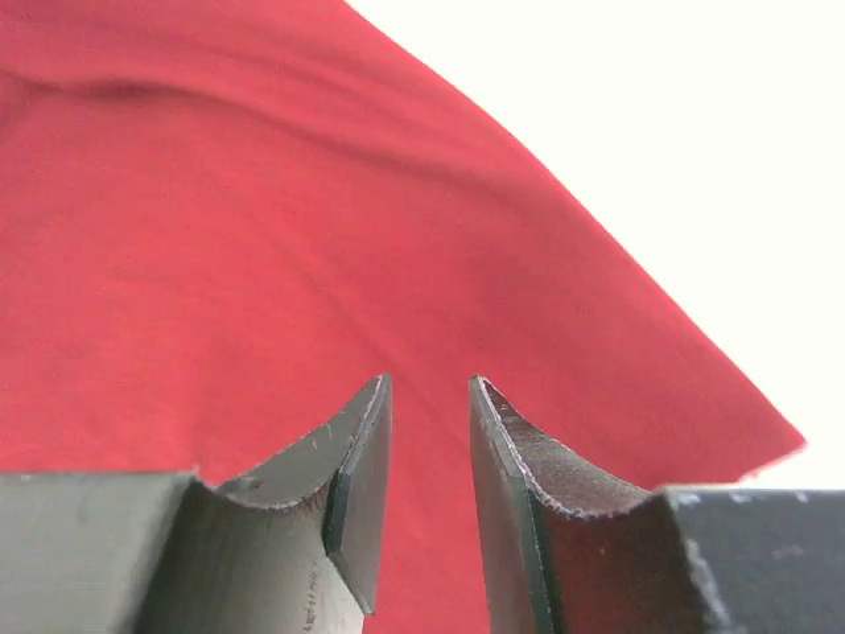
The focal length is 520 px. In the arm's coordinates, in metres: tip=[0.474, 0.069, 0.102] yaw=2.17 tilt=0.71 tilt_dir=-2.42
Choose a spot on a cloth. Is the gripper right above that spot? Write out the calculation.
Cloth: at (259, 217)
Spot straight below the gripper: (451, 331)
Gap right in the image: about -0.087 m
Gap up in the image: about 0.051 m
Image right, in the arm's axes = (cos(yaw), sin(yaw)) = (cos(2.17), sin(2.17)) = (-0.564, 0.826)
Image up, in the arm's axes = (-sin(yaw), cos(yaw)) = (-0.826, -0.564)
Move = gap right * image right + gap up * image up = -0.087 * (-0.564, 0.826) + 0.051 * (-0.826, -0.564) = (0.007, -0.101) m
Target = tip + move = (0.474, 0.069) + (0.007, -0.101) = (0.481, -0.032) m
Length of the move = sqrt(0.007^2 + (-0.101)^2) = 0.101 m
Lined up (within 0.02 m)? 0.101 >= 0.02, so no
